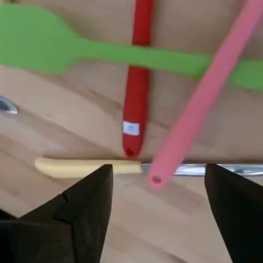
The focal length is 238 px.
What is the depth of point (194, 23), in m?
0.142
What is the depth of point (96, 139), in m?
0.210
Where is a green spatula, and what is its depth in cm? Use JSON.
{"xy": [47, 47], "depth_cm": 15.4}
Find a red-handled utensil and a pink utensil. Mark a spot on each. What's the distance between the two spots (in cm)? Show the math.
Red-handled utensil: at (138, 73), depth: about 15.8 cm
Pink utensil: at (215, 73), depth: about 13.3 cm
Difference in the image plane: about 4.3 cm
Depth difference = 15.8 - 13.3 = 2.5 cm
Distance = sqrt(difference in the image plane^2 + depth difference^2) = sqrt(4.3^2 + 2.5^2) = 5.0 cm
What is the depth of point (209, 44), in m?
0.145
